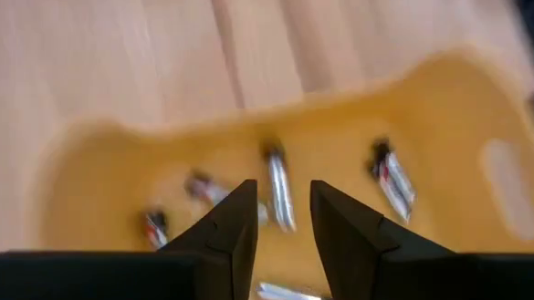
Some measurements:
<question>Needed: the hand-frame displacement taking the fingertips to the yellow tray near (x=476, y=86). Answer in inches. Digits only. Positive means right and up and forward.</question>
<answer>(5.5, 1.0, 4.2)</answer>
